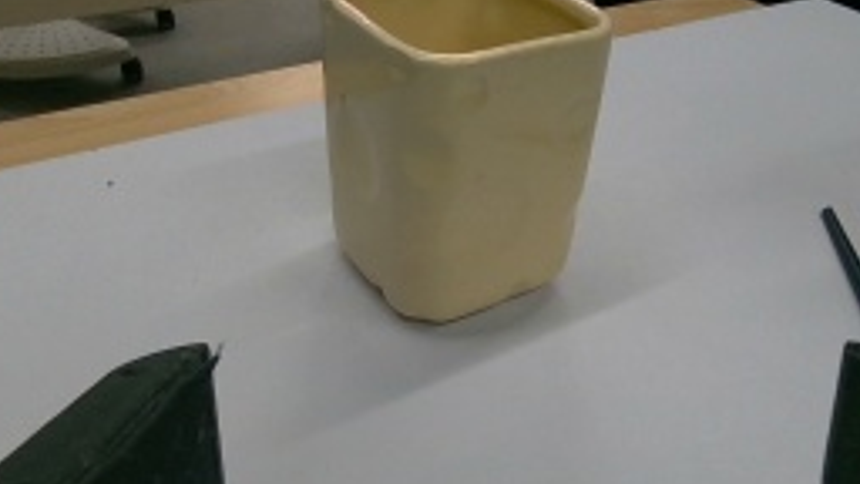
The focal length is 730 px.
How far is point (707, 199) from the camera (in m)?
0.37
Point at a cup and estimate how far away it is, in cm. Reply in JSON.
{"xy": [455, 109], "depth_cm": 21.9}
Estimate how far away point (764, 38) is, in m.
0.55
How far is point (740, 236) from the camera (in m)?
0.35
